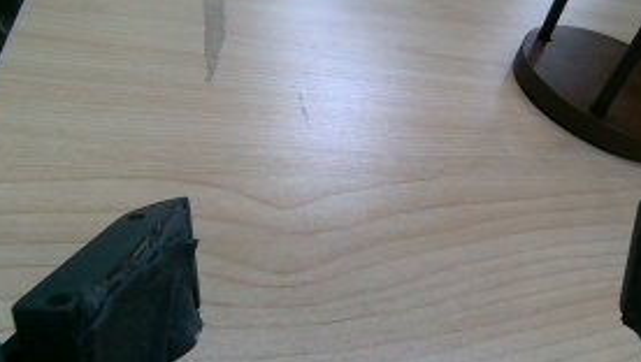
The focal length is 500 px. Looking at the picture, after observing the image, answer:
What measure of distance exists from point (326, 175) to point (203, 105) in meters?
0.053

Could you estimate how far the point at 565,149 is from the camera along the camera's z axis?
211 mm

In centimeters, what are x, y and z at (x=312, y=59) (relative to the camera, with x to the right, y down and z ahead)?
(-0.3, -5.3, 22.4)

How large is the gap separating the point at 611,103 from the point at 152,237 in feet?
0.736

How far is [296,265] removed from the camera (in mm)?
141

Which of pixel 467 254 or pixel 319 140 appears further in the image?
pixel 319 140

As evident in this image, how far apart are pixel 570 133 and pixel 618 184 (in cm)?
3.3

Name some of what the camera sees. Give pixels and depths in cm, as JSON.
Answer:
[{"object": "small dark scuff", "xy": [214, 15], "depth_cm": 23.6}]

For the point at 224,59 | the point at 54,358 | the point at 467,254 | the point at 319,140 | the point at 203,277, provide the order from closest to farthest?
the point at 54,358, the point at 203,277, the point at 467,254, the point at 319,140, the point at 224,59

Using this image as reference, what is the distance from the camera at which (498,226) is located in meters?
0.168

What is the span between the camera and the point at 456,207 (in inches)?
6.71

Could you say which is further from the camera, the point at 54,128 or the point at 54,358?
the point at 54,128

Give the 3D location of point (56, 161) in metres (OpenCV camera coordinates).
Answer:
(-0.077, -0.005, 0.154)

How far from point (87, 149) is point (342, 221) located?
0.266 feet

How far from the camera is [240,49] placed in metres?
0.218

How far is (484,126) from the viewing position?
0.212 m

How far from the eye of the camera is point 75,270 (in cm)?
6.9

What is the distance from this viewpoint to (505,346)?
13.3cm
